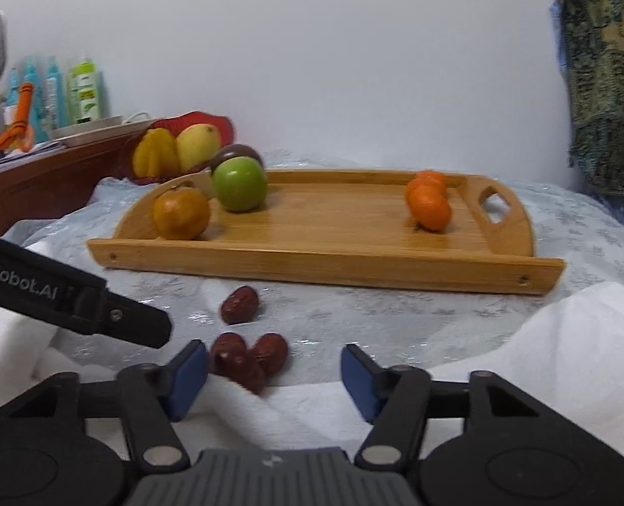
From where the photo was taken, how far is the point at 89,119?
2.165 feet

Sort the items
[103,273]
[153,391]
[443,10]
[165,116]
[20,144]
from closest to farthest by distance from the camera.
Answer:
[153,391] < [103,273] < [20,144] < [443,10] < [165,116]

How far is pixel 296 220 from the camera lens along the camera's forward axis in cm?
36.2

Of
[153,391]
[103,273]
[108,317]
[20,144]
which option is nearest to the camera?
[153,391]

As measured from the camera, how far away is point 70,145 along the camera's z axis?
0.571m

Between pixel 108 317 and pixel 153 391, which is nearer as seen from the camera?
pixel 153 391

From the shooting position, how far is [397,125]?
2.460ft

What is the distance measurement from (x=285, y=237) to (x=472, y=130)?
58.9 cm

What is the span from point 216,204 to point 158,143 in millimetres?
210

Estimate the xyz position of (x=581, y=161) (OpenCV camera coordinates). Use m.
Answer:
(0.499, -0.167, 0.540)

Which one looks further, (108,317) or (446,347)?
(446,347)

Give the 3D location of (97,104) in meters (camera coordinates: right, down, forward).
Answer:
(-0.501, -0.359, 0.732)

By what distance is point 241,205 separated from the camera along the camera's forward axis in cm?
38.2

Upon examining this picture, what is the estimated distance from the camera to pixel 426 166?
0.772 m

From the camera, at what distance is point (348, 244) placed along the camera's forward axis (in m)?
0.309

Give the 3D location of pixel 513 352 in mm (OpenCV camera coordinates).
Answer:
(113, 54, 181)

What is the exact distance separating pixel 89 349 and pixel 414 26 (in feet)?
2.567

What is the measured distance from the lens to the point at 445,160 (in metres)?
0.756

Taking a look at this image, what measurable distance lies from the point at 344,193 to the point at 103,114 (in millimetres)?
812

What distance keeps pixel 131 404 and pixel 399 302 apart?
198 mm

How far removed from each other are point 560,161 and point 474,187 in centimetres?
48.6

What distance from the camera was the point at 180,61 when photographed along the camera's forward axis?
0.778m

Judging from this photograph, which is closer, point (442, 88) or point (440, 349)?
point (440, 349)
